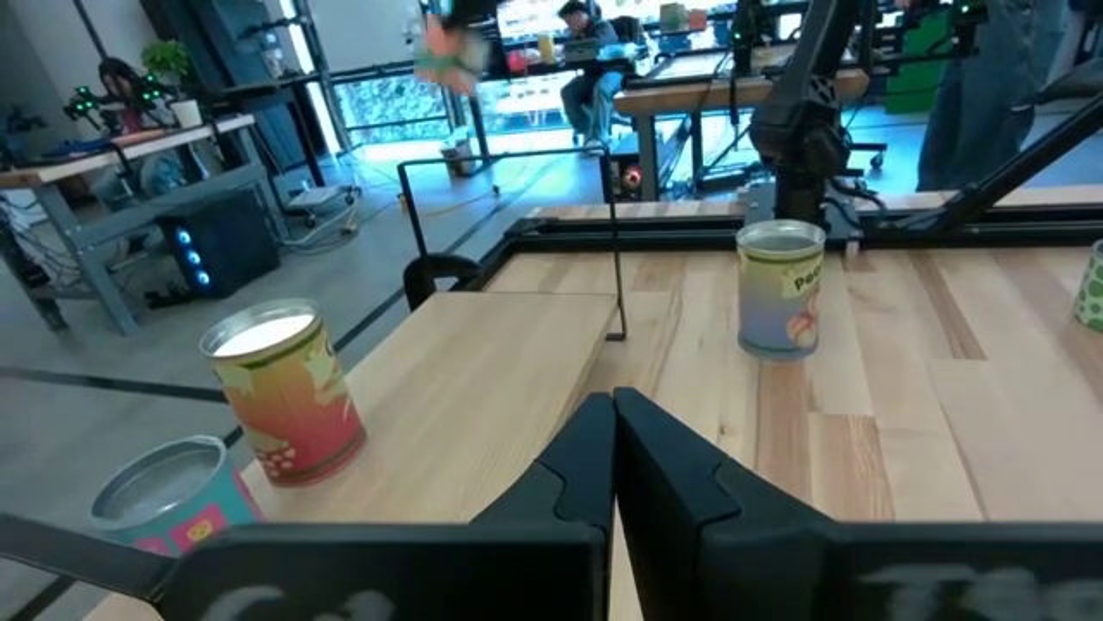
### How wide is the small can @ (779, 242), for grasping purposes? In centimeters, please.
5.9 cm

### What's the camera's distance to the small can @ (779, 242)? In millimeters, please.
459 mm

